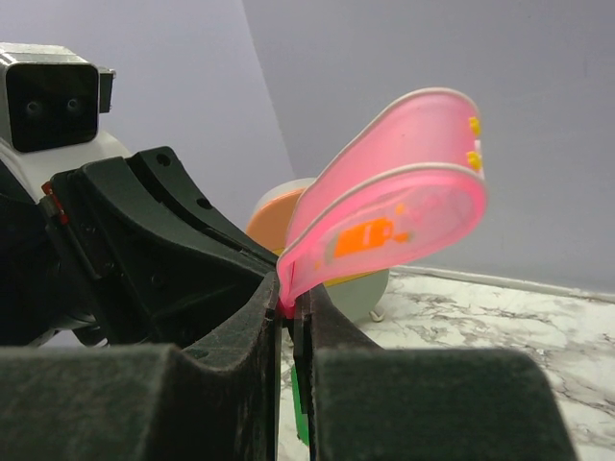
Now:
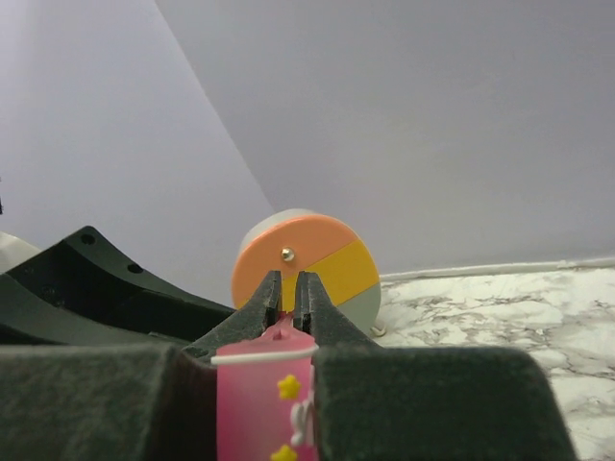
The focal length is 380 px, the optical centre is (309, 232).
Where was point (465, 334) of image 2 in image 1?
[463, 338]
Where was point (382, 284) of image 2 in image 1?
[389, 274]
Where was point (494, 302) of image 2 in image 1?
[499, 313]
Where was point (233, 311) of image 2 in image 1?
moved
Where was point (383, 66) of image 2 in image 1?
[445, 51]
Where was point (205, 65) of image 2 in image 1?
[259, 13]
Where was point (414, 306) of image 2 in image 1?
[416, 301]
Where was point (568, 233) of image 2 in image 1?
[590, 263]
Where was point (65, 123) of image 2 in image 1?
[109, 40]
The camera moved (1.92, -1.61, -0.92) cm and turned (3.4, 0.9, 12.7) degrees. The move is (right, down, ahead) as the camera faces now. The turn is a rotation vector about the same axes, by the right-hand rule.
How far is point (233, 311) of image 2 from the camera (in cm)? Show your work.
Match in image 1: it moved, so can't triangulate
Depth by eye ≈ 20.1 cm
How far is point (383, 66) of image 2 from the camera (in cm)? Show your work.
Match in image 1: (445, 51)
Lens distortion: small
Corrected for the turn = (445, 51) rotated by (-3.4, -0.9, -12.7) degrees = (396, 55)
Disparity in x = 396 - 383 = 13 px
Pixels from centre = 396 - 309 = 87 px
Depth = (focal length * move right - pixels from centre * move ahead) / disparity = (380 * 1.92 - 87 * (-0.92)) / 13 = (729.6 - (-80.04)) / 13 = 809.64 / 13 = 62.3 cm
